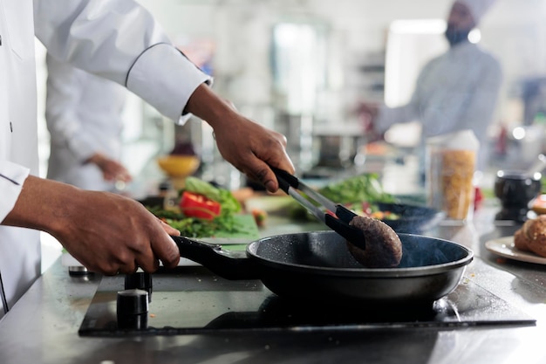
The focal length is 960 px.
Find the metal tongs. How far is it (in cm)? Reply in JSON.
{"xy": [317, 212], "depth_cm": 115.5}
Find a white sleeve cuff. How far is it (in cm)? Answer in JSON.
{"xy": [165, 79], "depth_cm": 134.3}
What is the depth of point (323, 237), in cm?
117.5
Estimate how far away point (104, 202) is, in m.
1.01
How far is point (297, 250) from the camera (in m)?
1.17
